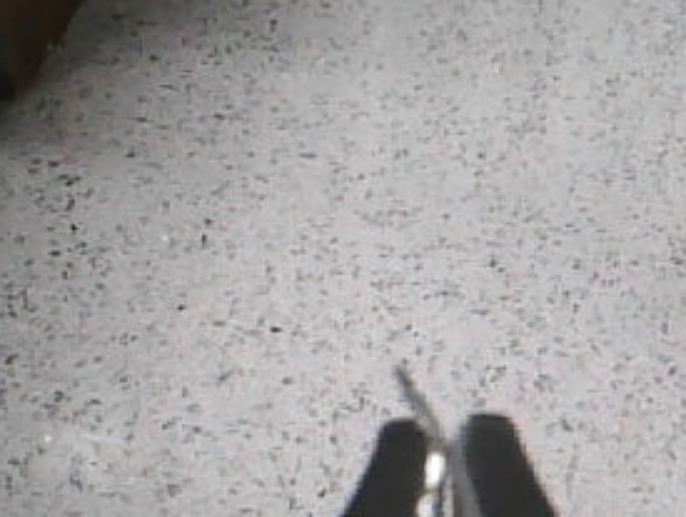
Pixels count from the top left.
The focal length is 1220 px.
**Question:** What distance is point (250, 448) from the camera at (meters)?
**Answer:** 0.283 meters

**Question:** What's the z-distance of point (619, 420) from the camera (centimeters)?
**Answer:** 28.5 centimeters

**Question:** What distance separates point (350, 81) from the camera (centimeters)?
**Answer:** 34.7 centimeters

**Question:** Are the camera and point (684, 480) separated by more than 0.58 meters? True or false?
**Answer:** false

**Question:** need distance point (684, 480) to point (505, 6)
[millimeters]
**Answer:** 157 millimeters

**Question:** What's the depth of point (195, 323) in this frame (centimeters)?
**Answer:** 30.1 centimeters

